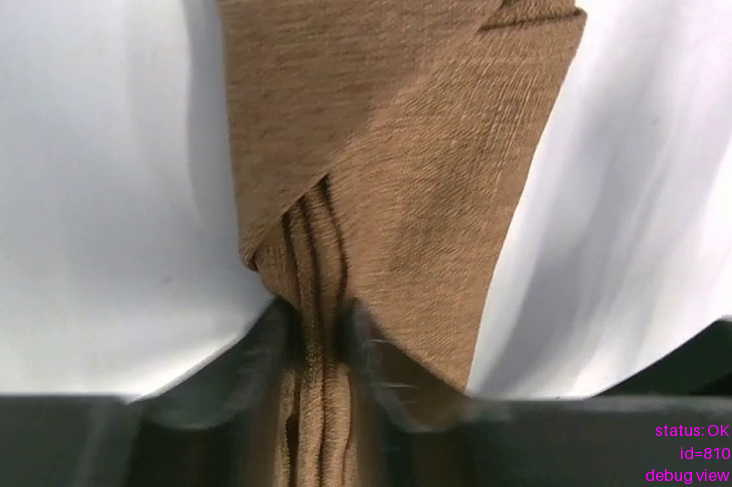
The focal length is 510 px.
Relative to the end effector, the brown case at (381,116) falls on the right.
